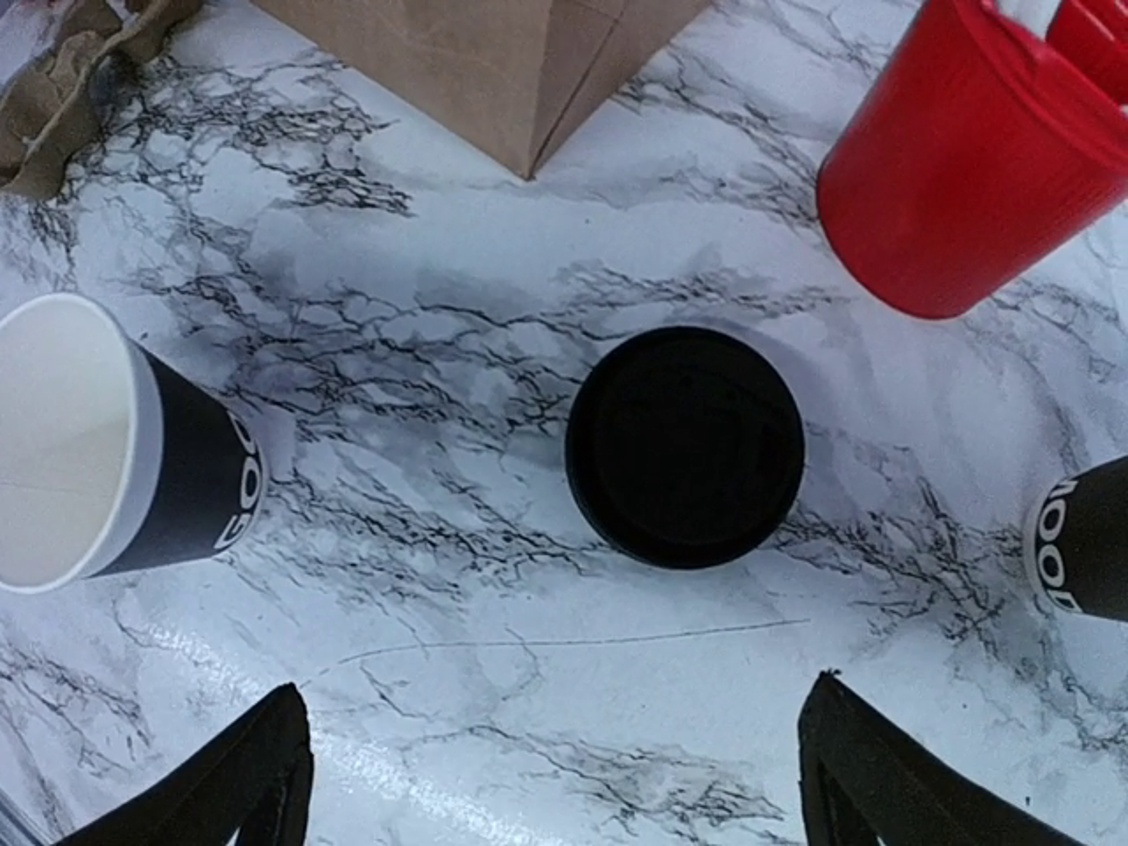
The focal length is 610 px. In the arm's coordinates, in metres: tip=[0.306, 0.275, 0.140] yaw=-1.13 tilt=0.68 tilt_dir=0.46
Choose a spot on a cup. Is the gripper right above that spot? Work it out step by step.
Cup: pixel (127, 471)
Going straight down, the gripper lands at: (557, 631)
Offset right in the picture: about -0.103 m
Offset up in the picture: about 0.045 m
Picture right, in the arm's axes = (cos(yaw), sin(yaw)) = (cos(-1.13), sin(-1.13)) = (0.427, -0.904)
Picture up, in the arm's axes = (-sin(yaw), cos(yaw)) = (0.904, 0.427)
Move = offset right * picture right + offset up * picture up = -0.103 * (0.427, -0.904) + 0.045 * (0.904, 0.427) = (-0.003, 0.112) m
Target = tip + move = (0.306, 0.275) + (-0.003, 0.112) = (0.303, 0.387) m
Length of the move = sqrt((-0.003)^2 + 0.112^2) = 0.112 m
Lined up (within 0.02 m)? 0.112 >= 0.02, so no
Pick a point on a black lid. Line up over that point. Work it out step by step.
Black lid: pixel (682, 427)
Going straight down, the gripper lands at: (557, 631)
Offset right in the picture: about 0.044 m
Offset up in the picture: about 0.072 m
Picture right, in the arm's axes = (cos(yaw), sin(yaw)) = (cos(-1.13), sin(-1.13)) = (0.427, -0.904)
Picture up, in the arm's axes = (-sin(yaw), cos(yaw)) = (0.904, 0.427)
Move = offset right * picture right + offset up * picture up = 0.044 * (0.427, -0.904) + 0.072 * (0.904, 0.427) = (0.084, -0.009) m
Target = tip + move = (0.306, 0.275) + (0.084, -0.009) = (0.390, 0.266) m
Length of the move = sqrt(0.084^2 + (-0.009)^2) = 0.084 m
Lined up already (within 0.02 m)? 0.084 >= 0.02, so no
